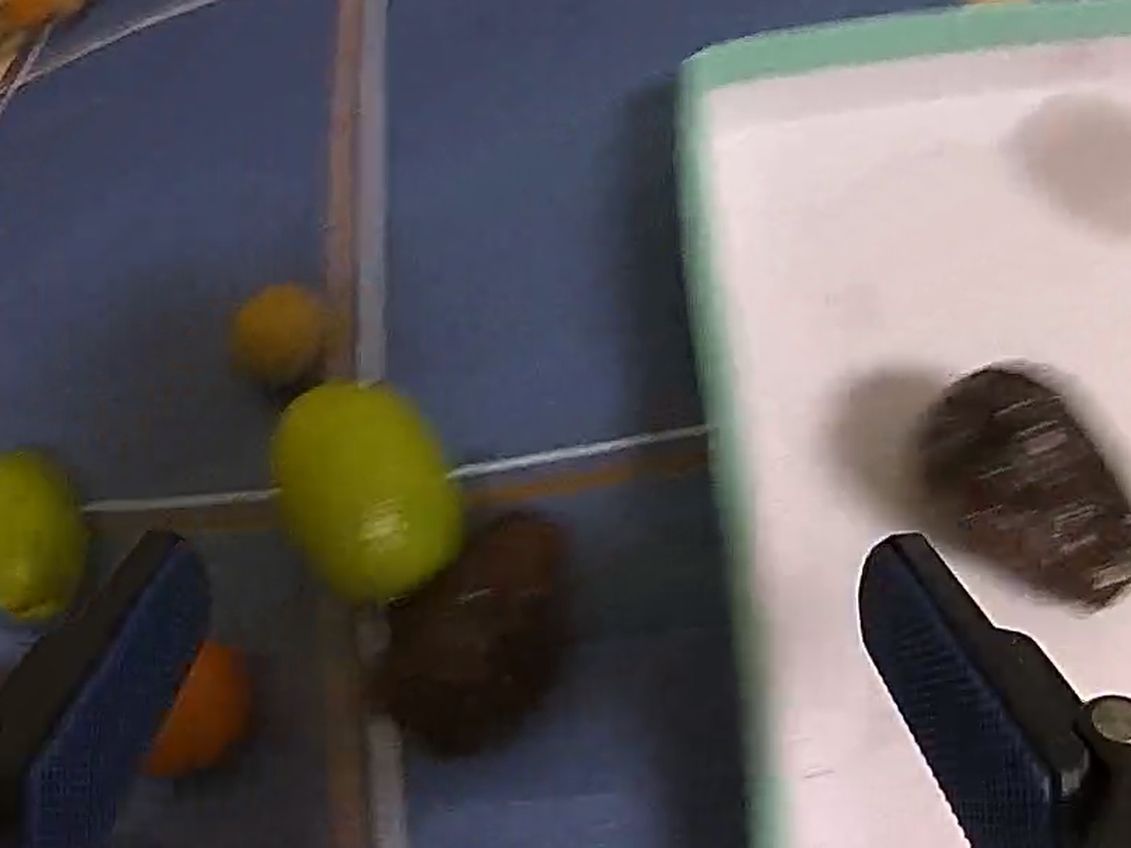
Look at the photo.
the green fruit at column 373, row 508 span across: 0.037 m
